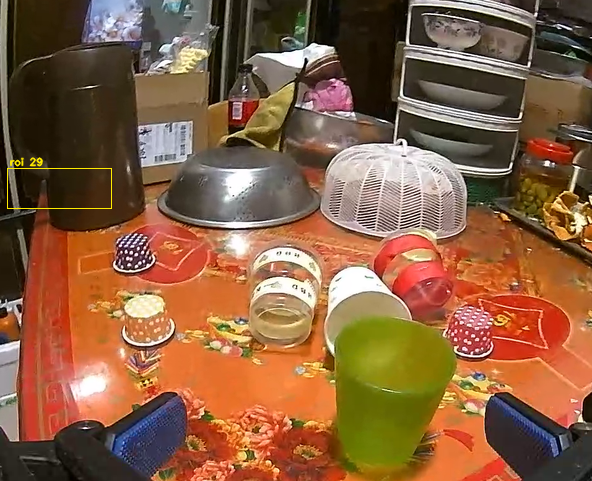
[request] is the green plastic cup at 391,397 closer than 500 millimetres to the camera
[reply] yep
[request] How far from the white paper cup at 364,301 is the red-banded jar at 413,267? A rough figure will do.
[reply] 95 millimetres
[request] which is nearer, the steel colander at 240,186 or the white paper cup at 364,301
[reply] the white paper cup
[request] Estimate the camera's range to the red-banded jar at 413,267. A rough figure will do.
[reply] 429 millimetres
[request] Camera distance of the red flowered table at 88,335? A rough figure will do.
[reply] 399 millimetres
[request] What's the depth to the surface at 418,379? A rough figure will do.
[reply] 278 millimetres
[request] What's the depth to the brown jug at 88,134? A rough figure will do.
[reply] 583 millimetres
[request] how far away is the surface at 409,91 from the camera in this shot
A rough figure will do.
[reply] 818 millimetres
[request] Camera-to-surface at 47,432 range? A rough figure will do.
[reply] 289 millimetres
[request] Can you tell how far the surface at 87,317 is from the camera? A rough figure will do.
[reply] 427 millimetres
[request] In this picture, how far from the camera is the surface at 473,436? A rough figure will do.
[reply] 307 millimetres
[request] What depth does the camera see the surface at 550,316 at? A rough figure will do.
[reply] 466 millimetres
